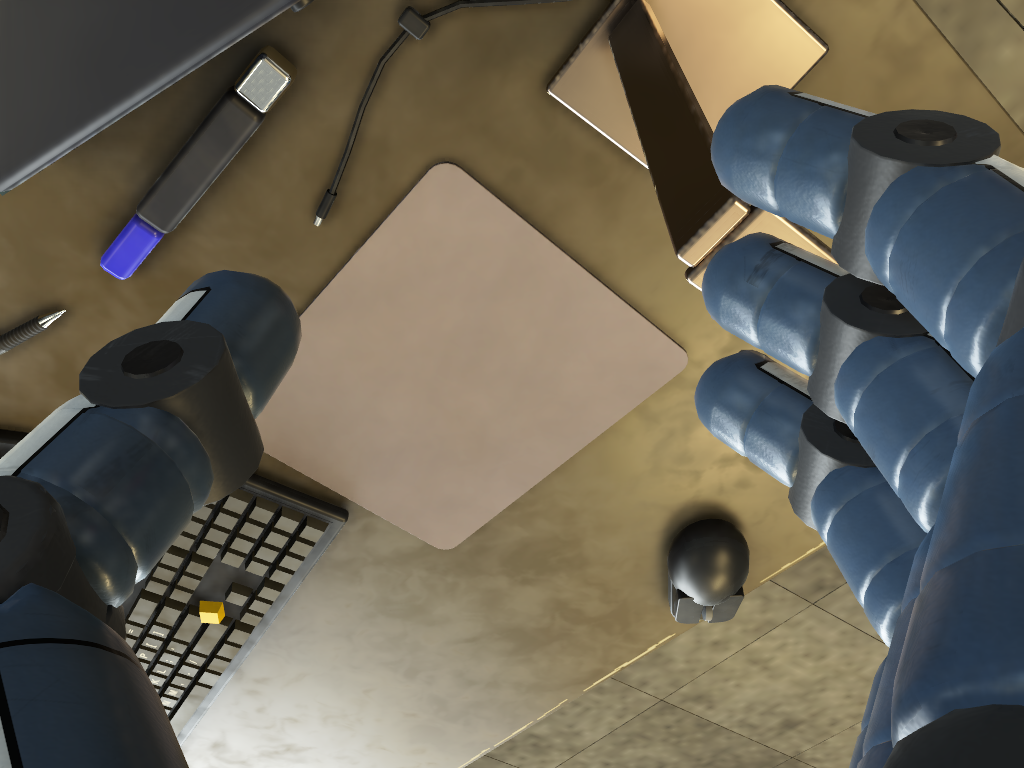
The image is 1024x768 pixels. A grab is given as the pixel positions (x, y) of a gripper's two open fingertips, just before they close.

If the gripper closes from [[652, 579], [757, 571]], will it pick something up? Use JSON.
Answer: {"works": true}

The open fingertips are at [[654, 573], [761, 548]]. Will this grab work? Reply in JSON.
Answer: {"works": true}

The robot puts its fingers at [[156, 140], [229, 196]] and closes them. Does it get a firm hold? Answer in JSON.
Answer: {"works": true}

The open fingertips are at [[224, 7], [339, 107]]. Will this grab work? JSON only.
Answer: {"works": false, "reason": "off_balance"}

